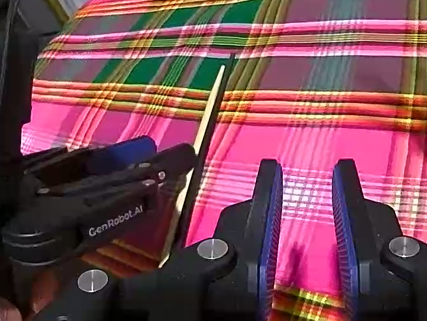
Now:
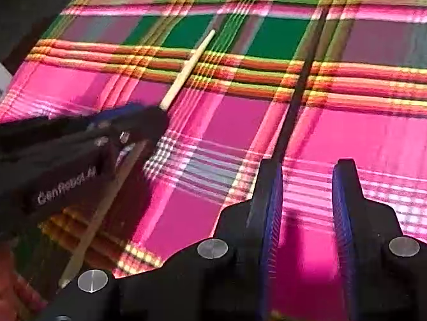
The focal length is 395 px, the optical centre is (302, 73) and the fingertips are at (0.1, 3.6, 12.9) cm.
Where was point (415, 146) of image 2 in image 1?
[308, 147]
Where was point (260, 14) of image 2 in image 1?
[200, 55]
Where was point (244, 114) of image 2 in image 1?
[187, 132]
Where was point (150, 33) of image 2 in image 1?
[115, 73]
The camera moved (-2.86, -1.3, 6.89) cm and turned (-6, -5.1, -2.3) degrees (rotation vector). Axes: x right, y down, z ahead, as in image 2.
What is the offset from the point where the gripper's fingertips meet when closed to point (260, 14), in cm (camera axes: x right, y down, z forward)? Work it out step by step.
Match in image 1: (200, 55)
Lens distortion: too large to triangulate
Depth by eye ≈ 27.2 cm
Right of the camera = (x - centre x) * depth / focal length = (260 - 302) * 27.2 / 395 = -2.9 cm
Down from the camera = (y - centre y) * depth / focal length = (14 - 73) * 27.2 / 395 = -4.1 cm
Offset = (right, down, depth) - fingertips = (-2.9, -4.1, 27.2) - (0.1, 3.6, 12.9) = (-3.0, -7.7, 14.3) cm
Would the fingertips close on that exact spot? no
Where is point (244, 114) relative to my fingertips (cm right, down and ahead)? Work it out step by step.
Match in image 1: (187, 132)
Lens distortion: small
With the camera's turn undone = (187, 132) rotated by (6, 5.1, 2.3) degrees = (224, 86)
Parallax in y = 86 - 114 = -28 px
Pixels from centre = 86 - 73 = 13 px
Depth = (focal length * move down - pixels from centre * move ahead) / parallax = (395 * (-1.3) - 13 * 6.89) / (-28) = (-513.5 - 89.57) / (-28) = -603.07 / (-28) = 21.5 cm
Right of the camera = (x - centre x) * depth / focal length = (244 - 302) * 21.5 / 395 = -3.2 cm
Down from the camera = (y - centre y) * depth / focal length = (114 - 73) * 21.5 / 395 = 2.2 cm
Offset = (right, down, depth) - fingertips = (-3.2, 2.2, 21.5) - (0.1, 3.6, 12.9) = (-3.3, -1.4, 8.6) cm
Would the fingertips close on that exact spot? no
